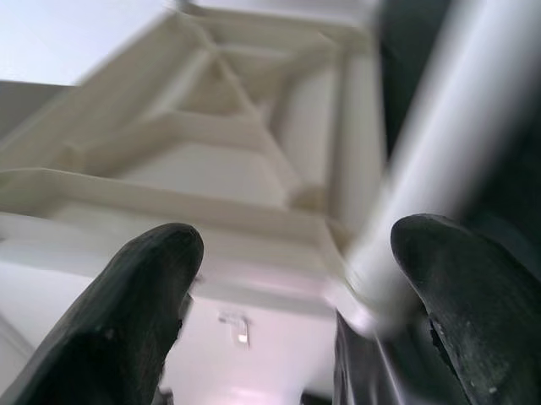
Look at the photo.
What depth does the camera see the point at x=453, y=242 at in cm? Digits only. 7.7
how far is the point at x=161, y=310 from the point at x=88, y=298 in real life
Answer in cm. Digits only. 1.4
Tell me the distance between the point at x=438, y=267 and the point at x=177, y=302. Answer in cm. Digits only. 6.2
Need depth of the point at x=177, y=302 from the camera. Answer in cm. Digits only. 8.2
